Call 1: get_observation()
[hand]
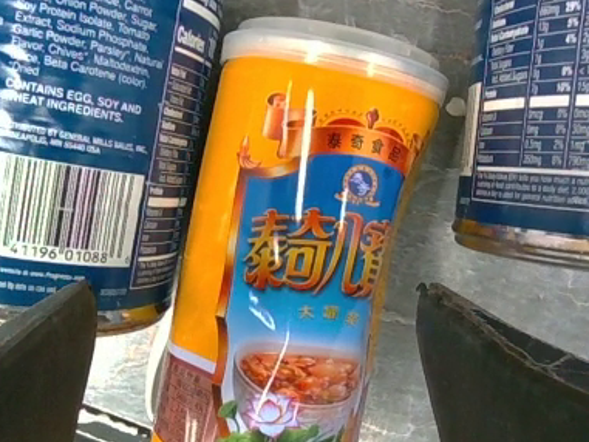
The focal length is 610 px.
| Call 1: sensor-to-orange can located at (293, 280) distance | 15.4 centimetres |
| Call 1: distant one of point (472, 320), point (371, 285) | Point (371, 285) |
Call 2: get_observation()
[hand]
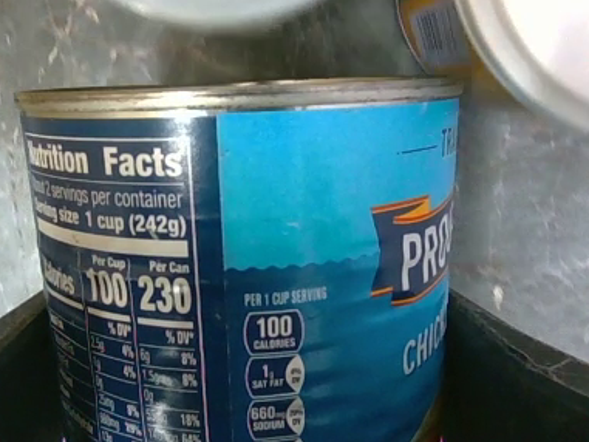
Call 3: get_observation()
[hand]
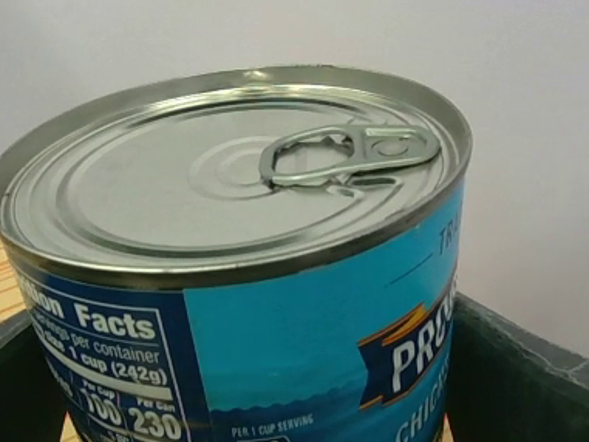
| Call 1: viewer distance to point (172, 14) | 15.1 centimetres |
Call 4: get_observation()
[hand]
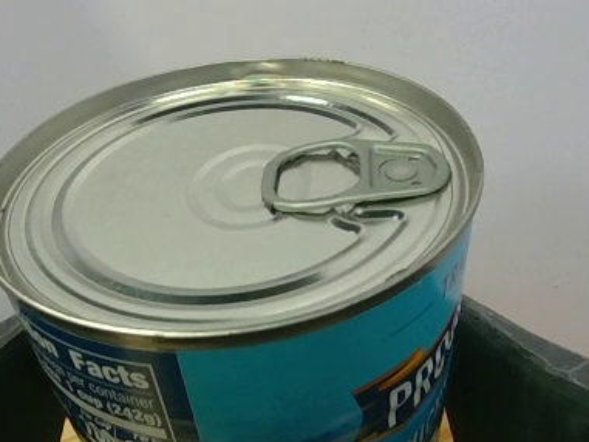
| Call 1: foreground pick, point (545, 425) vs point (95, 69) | Point (545, 425) |
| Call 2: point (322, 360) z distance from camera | 8.8 centimetres |
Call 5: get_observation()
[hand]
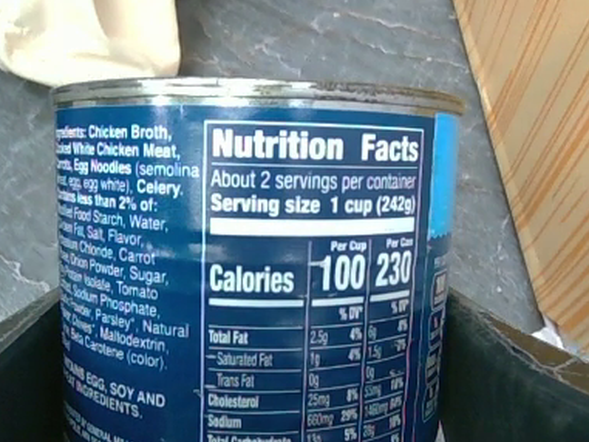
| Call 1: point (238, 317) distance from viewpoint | 15.8 centimetres |
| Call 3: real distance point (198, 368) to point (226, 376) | 0.4 centimetres |
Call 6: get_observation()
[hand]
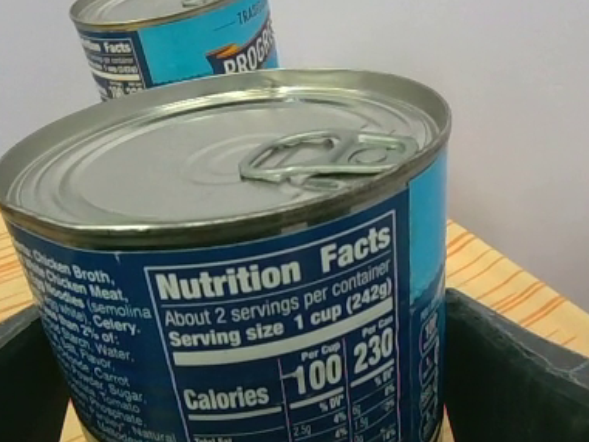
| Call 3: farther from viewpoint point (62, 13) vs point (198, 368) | Point (62, 13) |
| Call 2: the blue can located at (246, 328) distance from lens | 8.4 centimetres |
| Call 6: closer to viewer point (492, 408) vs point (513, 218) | Point (492, 408) |
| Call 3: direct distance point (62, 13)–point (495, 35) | 30.4 centimetres |
